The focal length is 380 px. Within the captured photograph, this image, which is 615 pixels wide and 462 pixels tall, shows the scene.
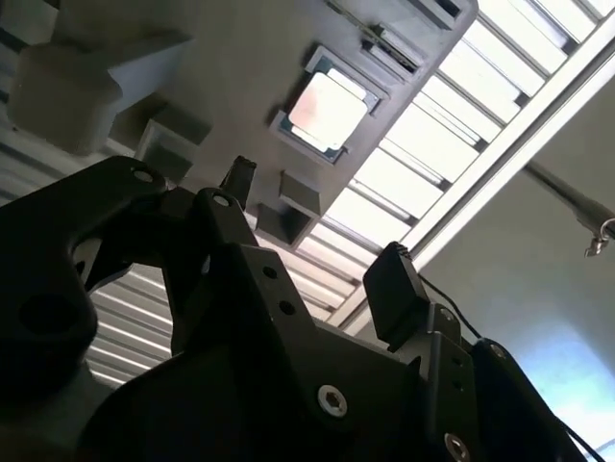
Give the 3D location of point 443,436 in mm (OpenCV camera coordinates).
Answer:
(24, 37, 67)

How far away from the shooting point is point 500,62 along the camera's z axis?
258 mm

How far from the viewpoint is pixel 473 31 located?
0.247 metres

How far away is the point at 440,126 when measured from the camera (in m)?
0.281

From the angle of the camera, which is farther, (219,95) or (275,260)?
(219,95)

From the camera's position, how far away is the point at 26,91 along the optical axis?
12.4cm

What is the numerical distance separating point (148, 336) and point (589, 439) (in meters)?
2.602

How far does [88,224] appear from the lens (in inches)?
3.01

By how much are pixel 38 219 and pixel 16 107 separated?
83mm

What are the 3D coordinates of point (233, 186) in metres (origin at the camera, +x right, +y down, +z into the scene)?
(-0.024, -0.014, 0.125)

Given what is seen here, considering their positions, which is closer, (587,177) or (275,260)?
(275,260)

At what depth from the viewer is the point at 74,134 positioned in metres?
0.132

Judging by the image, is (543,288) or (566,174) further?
(543,288)

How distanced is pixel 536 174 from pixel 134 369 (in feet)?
1.938

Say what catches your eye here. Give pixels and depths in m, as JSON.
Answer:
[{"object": "cpu", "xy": [327, 106], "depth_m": 0.250}]

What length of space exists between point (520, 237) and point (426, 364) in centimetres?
144.5

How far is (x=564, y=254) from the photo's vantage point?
1.382 meters

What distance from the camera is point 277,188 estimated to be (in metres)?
0.296
